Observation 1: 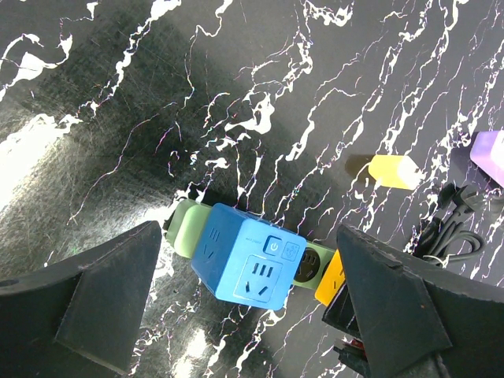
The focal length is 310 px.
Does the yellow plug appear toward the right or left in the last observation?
right
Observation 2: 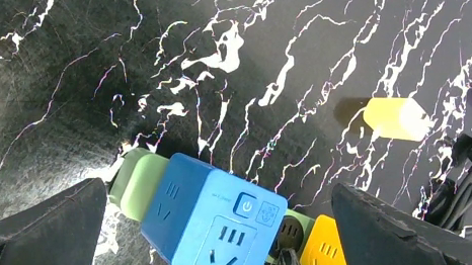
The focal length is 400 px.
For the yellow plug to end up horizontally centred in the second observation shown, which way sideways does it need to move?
left
